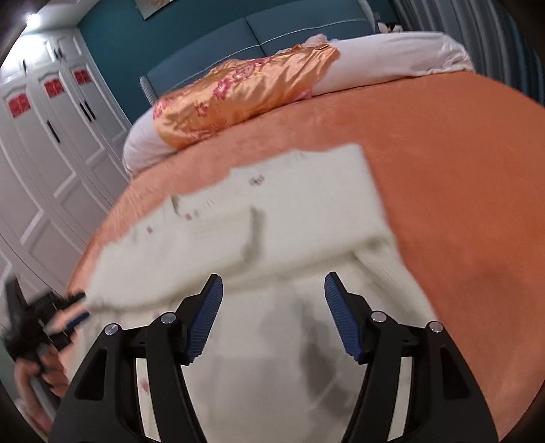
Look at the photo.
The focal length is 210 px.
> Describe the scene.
A bed with an orange-brown sheet stands in a room with a teal wall and white paneled cabinets. A cream cloth lies partly folded on the bed, and a white bundle with an orange flowered section lies near the headboard. Dark gripper fingers reach in from the bottom of the view.
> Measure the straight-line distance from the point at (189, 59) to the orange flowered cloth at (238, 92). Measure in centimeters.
106.2
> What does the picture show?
It shows dark gripper fingers in front of a bed with a cream cloth spread on its orange-brown sheet.
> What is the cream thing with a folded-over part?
It is a piece of cloth lying on the bed.
